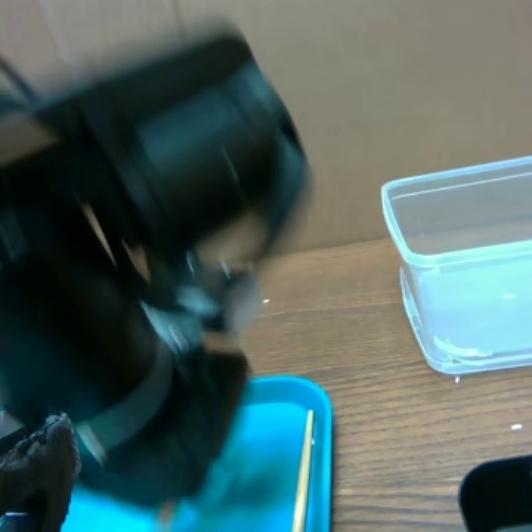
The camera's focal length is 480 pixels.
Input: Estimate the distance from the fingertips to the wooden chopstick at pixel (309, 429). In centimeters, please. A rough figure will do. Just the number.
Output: 26
